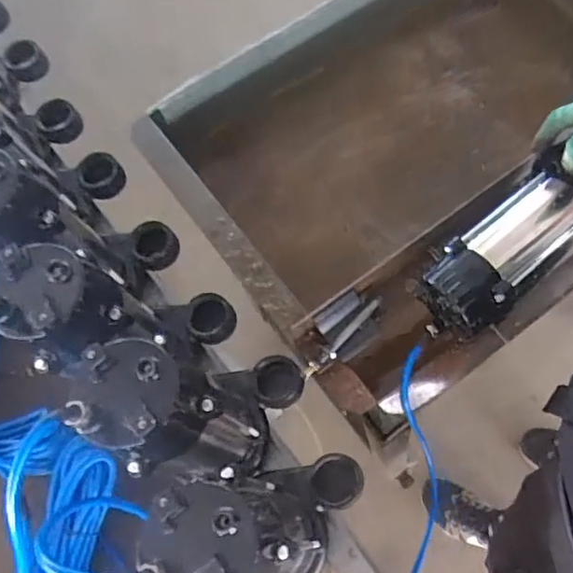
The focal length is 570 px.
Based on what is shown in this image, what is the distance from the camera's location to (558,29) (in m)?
0.98

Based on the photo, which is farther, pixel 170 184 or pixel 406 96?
pixel 406 96

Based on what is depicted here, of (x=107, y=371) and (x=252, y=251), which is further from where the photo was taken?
(x=252, y=251)

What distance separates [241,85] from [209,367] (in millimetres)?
473

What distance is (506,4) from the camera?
3.229ft

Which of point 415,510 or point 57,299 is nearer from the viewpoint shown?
point 57,299

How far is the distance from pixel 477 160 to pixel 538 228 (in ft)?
1.29

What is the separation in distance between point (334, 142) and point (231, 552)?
656 millimetres

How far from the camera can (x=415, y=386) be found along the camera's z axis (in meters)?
0.64

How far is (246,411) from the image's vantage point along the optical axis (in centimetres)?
62.9

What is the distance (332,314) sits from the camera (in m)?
0.67

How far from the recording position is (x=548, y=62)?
989 mm

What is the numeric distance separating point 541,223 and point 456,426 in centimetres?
87.0

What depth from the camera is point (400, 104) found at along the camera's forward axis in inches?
36.10

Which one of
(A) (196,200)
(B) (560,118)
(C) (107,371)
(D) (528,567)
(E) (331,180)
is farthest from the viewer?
(E) (331,180)

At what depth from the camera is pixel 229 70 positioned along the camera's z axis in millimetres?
924

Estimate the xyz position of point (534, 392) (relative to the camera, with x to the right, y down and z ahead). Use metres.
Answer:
(0.611, 0.261, 1.328)

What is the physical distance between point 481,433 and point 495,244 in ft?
2.88

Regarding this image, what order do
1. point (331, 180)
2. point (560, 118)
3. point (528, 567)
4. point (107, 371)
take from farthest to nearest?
1. point (331, 180)
2. point (528, 567)
3. point (560, 118)
4. point (107, 371)

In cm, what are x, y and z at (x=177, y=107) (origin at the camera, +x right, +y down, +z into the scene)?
(-15.6, -26.6, 92.3)

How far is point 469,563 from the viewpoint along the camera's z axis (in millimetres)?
1236

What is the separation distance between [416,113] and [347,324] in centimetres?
42.9

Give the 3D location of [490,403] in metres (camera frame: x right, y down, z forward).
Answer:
(0.508, 0.291, 1.353)
